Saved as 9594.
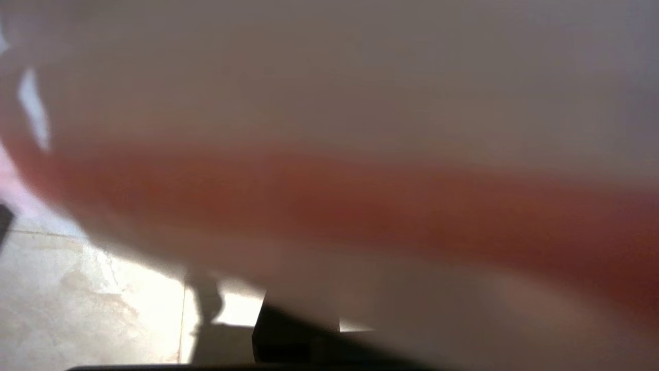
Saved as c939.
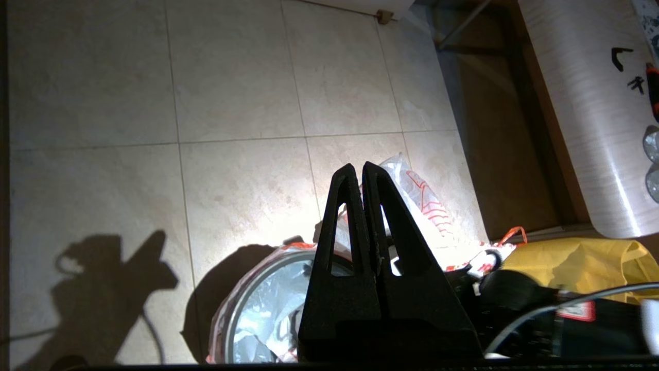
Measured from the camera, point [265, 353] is 21.0 inches away.
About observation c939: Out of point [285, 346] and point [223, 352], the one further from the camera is point [285, 346].
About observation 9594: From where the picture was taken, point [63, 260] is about 15.3 inches away.
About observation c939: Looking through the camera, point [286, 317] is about 23.0 inches away.
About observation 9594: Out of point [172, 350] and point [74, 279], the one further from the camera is point [172, 350].
